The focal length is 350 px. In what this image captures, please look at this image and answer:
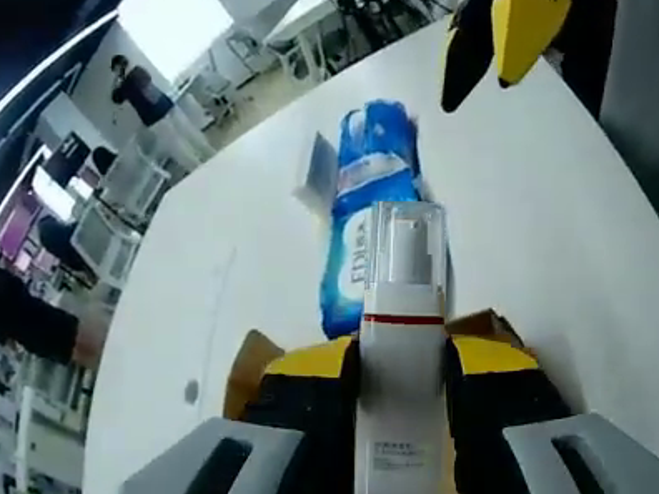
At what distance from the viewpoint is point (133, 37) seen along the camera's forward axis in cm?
438.3

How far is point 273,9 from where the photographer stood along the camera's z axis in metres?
3.914

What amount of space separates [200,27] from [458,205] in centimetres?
555.7

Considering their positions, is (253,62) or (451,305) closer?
(451,305)

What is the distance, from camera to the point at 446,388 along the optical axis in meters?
0.102

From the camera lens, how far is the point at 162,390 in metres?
0.537

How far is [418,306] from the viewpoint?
0.360ft

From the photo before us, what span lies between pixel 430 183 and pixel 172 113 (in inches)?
153.66

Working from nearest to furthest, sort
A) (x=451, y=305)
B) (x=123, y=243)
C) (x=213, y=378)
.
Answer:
(x=451, y=305) → (x=213, y=378) → (x=123, y=243)

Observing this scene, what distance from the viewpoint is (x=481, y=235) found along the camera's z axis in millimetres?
310

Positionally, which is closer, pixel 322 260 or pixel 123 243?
pixel 322 260

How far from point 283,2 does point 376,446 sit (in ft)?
16.373

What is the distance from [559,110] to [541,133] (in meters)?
0.042

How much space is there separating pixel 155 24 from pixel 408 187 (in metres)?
5.875

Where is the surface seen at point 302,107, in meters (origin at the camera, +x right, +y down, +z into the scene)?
(-0.073, -0.321, 0.778)

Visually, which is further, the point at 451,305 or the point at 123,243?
the point at 123,243

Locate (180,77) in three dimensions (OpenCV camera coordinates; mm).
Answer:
(-2528, -2528, 4825)

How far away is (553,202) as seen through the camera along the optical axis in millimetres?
272

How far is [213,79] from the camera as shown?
4.388 m

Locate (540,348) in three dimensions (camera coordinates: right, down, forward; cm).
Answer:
(15.2, 8.4, 22.5)

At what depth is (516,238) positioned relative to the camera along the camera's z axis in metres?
0.283

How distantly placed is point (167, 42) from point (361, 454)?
6.029 meters

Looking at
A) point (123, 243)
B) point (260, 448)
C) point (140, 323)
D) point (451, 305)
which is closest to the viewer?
point (260, 448)
